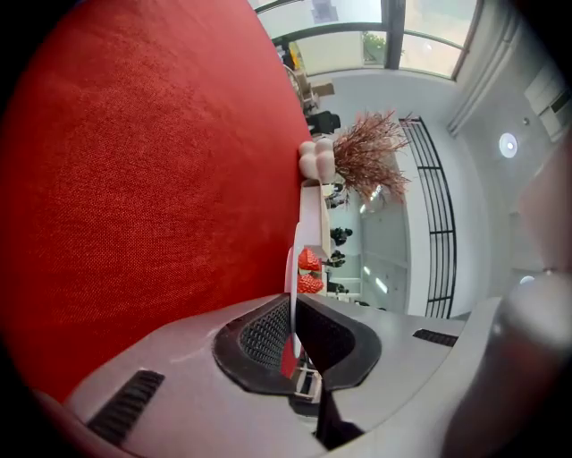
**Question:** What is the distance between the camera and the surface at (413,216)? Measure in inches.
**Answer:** 86.9 in

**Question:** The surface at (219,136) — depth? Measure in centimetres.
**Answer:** 8.3 cm

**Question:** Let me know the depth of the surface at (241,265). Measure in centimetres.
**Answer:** 10.7 cm

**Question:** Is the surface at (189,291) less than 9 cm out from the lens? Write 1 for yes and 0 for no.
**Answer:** 1

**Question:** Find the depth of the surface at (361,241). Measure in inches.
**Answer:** 179.4 in

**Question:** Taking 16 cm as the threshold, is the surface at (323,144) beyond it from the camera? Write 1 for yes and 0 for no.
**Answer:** 1

